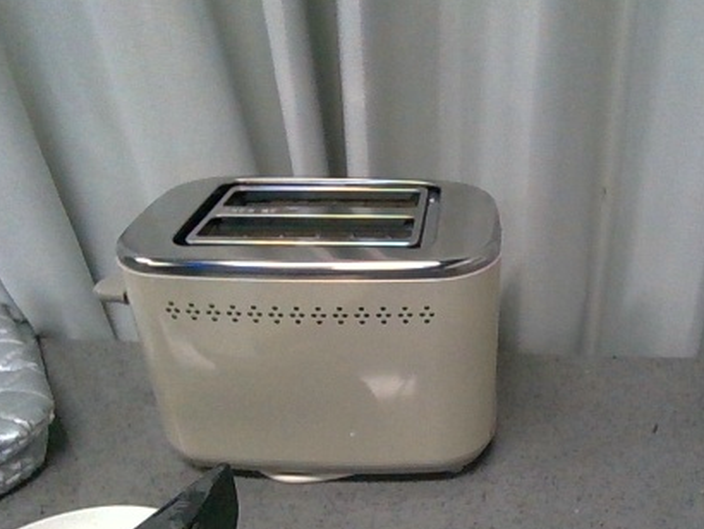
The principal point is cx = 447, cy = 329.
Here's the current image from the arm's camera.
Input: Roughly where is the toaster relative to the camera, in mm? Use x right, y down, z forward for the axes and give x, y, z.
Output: (-82, -10, 422)
